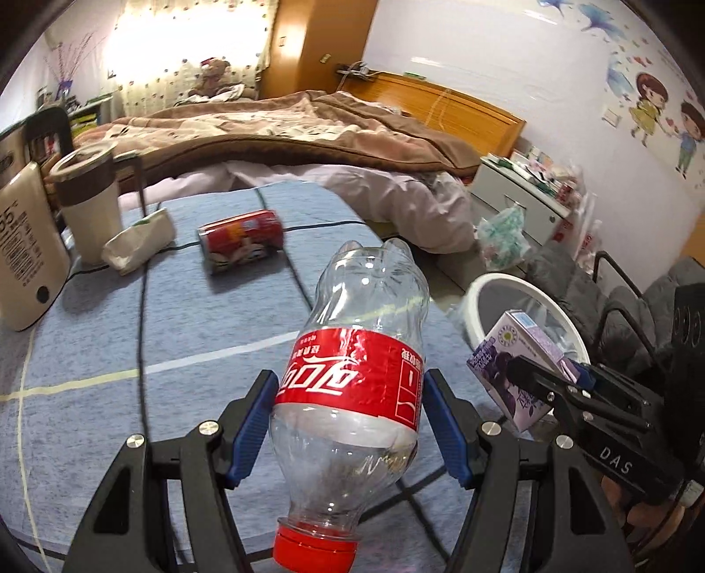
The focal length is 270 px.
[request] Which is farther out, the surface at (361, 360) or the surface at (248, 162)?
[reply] The surface at (248, 162)
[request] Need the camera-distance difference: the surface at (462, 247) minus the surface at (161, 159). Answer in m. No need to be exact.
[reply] 0.58 m
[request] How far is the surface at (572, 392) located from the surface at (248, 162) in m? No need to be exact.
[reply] 0.64 m
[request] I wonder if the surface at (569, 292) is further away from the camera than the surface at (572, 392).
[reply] Yep
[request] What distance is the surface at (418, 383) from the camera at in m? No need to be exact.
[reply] 0.10 m
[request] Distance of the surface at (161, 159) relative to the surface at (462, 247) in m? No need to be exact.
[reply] 1.02 m
